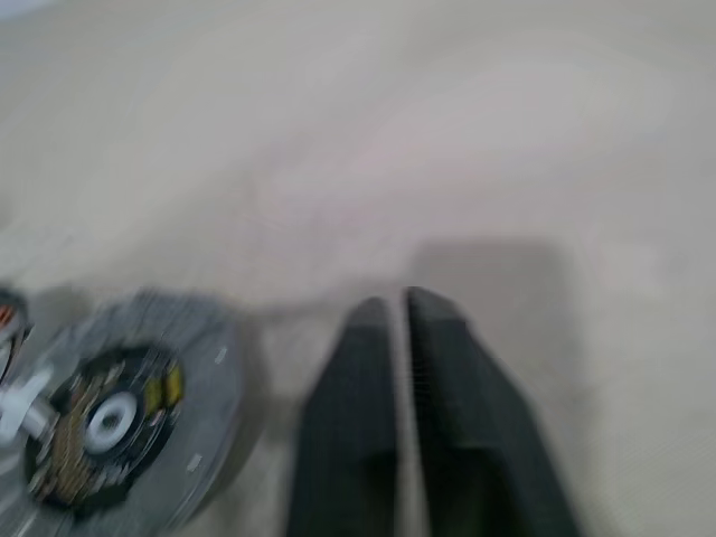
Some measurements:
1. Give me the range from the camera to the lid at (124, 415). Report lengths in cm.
about 13.9 centimeters
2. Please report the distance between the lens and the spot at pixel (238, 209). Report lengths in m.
about 0.211 meters
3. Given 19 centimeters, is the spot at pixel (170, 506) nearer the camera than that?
yes
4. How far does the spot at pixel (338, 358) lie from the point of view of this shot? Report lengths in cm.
about 7.3 centimeters
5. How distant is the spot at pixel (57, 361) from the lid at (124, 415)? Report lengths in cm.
about 4.4 centimeters
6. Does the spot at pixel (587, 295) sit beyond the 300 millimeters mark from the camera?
no
